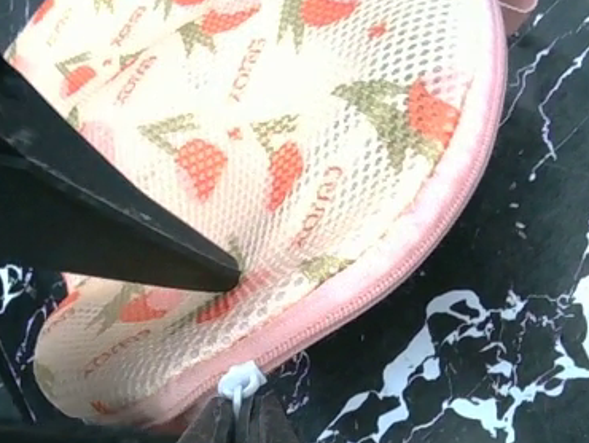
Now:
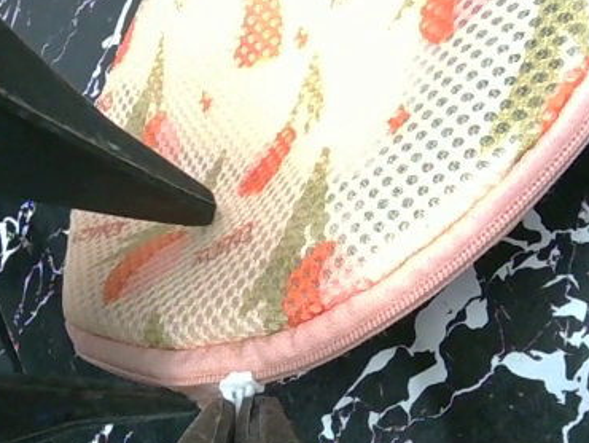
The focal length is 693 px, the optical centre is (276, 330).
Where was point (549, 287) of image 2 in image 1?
[485, 351]
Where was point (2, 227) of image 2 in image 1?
[4, 272]
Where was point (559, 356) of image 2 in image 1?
[492, 402]
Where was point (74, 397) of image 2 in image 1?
moved
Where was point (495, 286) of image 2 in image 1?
[445, 348]
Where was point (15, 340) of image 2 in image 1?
[16, 375]
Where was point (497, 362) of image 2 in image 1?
[446, 405]
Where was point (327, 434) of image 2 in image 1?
out of view
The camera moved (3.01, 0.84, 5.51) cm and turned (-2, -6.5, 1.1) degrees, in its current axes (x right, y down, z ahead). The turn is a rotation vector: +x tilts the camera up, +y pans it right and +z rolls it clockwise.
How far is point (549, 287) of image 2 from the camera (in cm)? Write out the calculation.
In image 1: (485, 351)
Lens distortion: small
Without the rotation = (485, 351) rotated by (2, 6.5, -1.1) degrees = (574, 322)
Shift in y = 322 - 287 = 35 px
Pixels from centre = 322 - 330 = -8 px
Depth = (focal length * move down - pixels from centre * move ahead) / shift = (693 * 0.84 - (-8) * 5.51) / 35 = (582.12 - (-44.08)) / 35 = 626.2 / 35 = 17.9 cm
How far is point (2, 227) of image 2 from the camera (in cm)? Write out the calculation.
In image 1: (4, 272)
Lens distortion: small
Without the rotation = (4, 272) rotated by (2, 6.5, -1.1) degrees = (89, 254)
Shift in x = 89 - 2 = 87 px
Pixels from centre = 89 - 276 = -187 px
Depth = (focal length * move right - pixels from centre * move ahead) / shift = (693 * 3.01 - (-187) * 5.51) / 87 = (2085.93 - (-1030.37)) / 87 = 3116.3 / 87 = 35.8 cm
